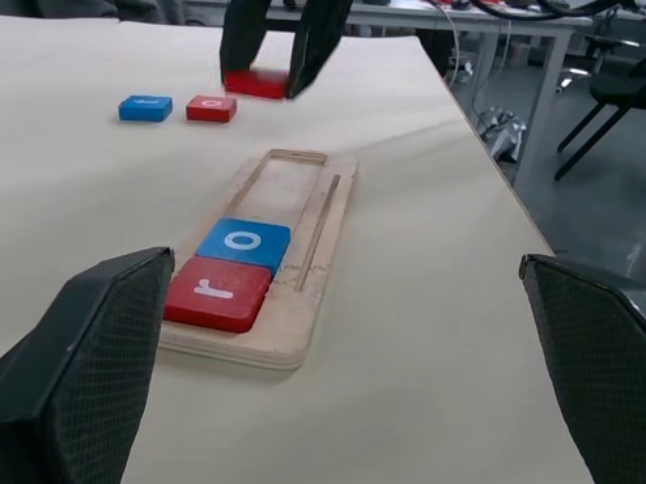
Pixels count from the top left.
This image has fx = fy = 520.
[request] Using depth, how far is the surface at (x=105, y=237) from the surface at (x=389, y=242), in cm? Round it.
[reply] 13 centimetres.
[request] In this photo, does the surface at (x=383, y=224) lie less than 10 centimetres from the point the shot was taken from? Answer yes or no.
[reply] No.
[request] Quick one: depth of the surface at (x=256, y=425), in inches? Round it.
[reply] 6 inches.
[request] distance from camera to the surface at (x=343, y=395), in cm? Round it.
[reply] 16 centimetres.
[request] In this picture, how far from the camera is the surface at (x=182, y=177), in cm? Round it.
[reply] 28 centimetres.
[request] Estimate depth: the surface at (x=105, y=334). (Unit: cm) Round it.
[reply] 7 centimetres.
